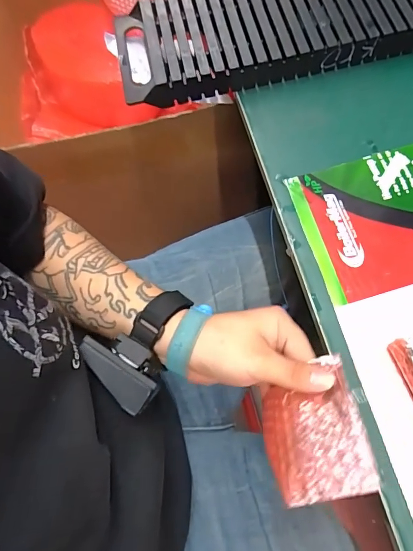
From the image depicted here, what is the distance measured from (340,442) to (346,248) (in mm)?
163

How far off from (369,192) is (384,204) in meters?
0.018

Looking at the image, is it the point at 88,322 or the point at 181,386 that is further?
the point at 181,386

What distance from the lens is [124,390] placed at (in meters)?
0.304

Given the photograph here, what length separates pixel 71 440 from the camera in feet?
0.803

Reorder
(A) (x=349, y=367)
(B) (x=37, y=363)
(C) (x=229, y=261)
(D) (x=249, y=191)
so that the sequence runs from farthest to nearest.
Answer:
(D) (x=249, y=191) > (C) (x=229, y=261) > (A) (x=349, y=367) > (B) (x=37, y=363)

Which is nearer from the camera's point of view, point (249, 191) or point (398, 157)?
point (398, 157)

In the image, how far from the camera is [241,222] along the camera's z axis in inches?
22.25

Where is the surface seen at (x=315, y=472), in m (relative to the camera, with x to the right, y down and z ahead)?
(0.076, 0.134, 0.256)

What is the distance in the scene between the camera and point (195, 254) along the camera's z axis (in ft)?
1.705

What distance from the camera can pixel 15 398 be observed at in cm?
22.3

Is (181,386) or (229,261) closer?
(181,386)

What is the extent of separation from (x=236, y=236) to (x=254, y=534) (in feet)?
1.145

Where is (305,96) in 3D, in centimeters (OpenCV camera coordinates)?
(11.3, -20.3, 41.0)

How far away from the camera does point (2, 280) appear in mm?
245

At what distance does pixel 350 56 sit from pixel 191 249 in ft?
1.002

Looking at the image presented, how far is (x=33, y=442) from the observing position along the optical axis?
0.733ft

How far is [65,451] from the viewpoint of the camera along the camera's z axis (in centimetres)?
23.7

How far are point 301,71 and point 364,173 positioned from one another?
0.144m

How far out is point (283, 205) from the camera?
0.358 m

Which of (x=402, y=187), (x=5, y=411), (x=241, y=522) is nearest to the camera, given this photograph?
(x=5, y=411)

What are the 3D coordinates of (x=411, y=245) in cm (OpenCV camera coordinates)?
(18.8, -2.7, 32.1)

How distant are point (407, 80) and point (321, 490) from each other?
405mm
